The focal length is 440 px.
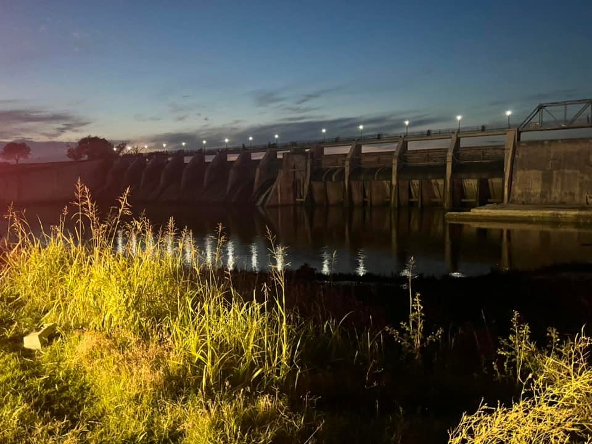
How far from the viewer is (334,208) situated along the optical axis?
52.2 m

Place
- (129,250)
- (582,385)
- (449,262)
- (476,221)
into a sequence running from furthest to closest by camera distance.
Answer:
(476,221) > (449,262) > (129,250) > (582,385)

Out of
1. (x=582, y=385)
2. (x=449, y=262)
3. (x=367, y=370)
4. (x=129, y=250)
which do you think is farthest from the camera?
(x=449, y=262)

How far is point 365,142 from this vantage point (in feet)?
179

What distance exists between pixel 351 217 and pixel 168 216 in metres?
21.2

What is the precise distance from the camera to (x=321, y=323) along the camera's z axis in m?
6.91

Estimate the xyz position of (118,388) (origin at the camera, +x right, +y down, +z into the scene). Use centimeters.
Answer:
(-171, 160, 425)

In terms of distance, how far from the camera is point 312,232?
33.8 meters

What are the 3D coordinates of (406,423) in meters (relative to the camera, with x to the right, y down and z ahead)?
(0.98, 1.79, 3.92)

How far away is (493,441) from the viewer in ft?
10.7

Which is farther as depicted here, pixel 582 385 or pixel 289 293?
pixel 289 293

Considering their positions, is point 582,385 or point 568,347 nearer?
point 582,385

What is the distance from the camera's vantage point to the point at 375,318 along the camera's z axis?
8.10 m

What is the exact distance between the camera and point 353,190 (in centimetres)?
5259

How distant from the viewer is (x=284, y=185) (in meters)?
57.4

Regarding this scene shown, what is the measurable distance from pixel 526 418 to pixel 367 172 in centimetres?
5057

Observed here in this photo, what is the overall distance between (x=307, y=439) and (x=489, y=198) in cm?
4516

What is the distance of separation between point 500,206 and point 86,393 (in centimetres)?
3979

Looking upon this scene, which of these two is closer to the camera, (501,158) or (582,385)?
(582,385)

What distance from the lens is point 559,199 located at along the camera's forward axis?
39062 mm

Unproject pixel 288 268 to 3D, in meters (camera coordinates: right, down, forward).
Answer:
(-0.35, 2.10, 19.97)

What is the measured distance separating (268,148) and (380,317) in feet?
192

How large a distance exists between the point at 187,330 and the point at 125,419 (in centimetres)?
151
